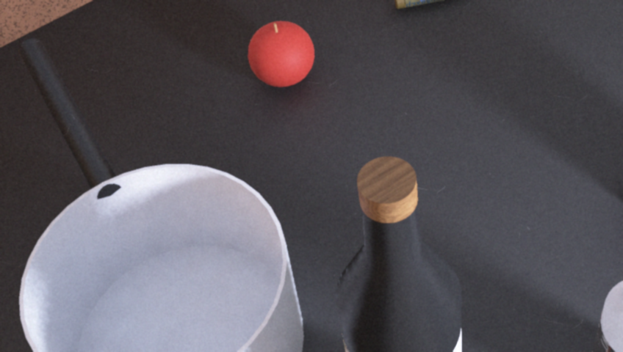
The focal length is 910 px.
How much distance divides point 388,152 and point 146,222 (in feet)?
0.775

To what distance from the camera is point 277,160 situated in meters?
0.866

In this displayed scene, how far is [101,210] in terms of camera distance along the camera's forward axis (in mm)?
740

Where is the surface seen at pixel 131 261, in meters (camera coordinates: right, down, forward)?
(-0.158, 0.075, 0.800)

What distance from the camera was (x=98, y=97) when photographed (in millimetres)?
949

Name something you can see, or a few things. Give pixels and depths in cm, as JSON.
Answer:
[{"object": "bottle", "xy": [397, 273], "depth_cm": 49.9}]

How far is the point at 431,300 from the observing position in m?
0.515

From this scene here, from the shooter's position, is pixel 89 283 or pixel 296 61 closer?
pixel 89 283

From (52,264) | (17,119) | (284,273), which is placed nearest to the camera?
(284,273)

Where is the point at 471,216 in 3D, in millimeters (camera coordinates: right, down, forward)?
(141, 36, 800)

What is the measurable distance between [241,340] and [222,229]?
98 millimetres

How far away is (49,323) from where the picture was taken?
709mm

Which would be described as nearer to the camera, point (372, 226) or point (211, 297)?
point (372, 226)

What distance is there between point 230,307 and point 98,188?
15.1cm

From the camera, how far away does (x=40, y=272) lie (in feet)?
2.299

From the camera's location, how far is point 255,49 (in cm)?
88.9

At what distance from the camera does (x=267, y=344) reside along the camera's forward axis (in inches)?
25.41

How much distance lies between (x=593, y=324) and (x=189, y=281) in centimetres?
33.9
